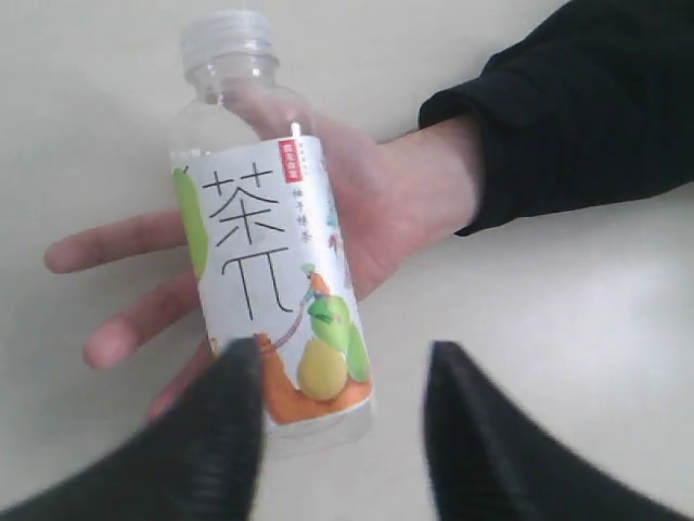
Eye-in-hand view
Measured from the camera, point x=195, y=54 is 7 inches away.
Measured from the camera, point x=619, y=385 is 15 inches away.
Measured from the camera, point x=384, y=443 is 12 inches away.
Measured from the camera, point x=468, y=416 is 3 inches away.
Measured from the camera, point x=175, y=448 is 3 inches away.
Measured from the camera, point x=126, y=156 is 12 inches away.
